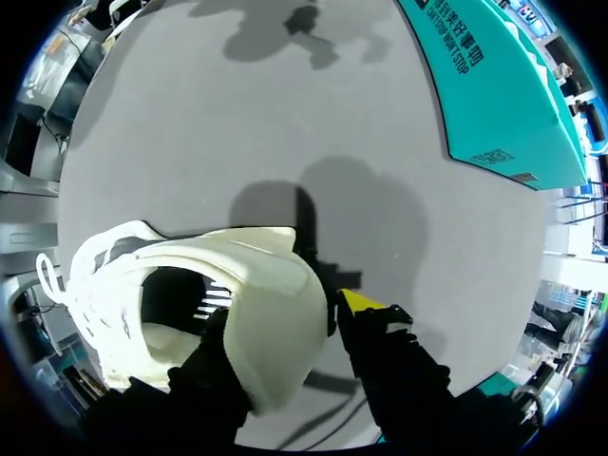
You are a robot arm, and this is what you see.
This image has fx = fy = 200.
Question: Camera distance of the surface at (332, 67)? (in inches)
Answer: I'd say 6.5 inches.

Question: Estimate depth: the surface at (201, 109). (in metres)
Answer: Somewhere near 0.159 metres.

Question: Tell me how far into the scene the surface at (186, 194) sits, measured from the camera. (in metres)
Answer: 0.159 metres.

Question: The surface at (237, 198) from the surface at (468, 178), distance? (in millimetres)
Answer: I get 247 millimetres.

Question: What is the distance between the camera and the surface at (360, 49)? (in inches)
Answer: 6.6 inches, roughly.

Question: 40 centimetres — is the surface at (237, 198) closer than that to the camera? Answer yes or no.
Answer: yes

